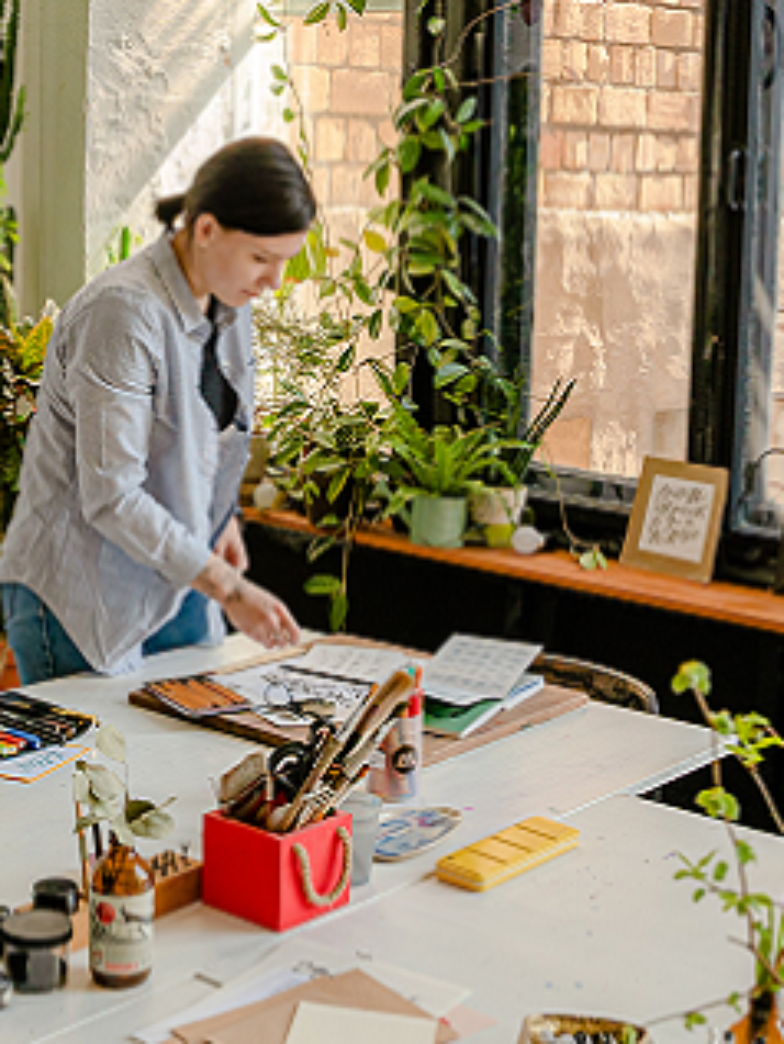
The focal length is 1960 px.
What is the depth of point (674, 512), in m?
4.059
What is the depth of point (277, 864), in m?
2.254
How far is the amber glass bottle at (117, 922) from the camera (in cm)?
204.9
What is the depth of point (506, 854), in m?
2.436
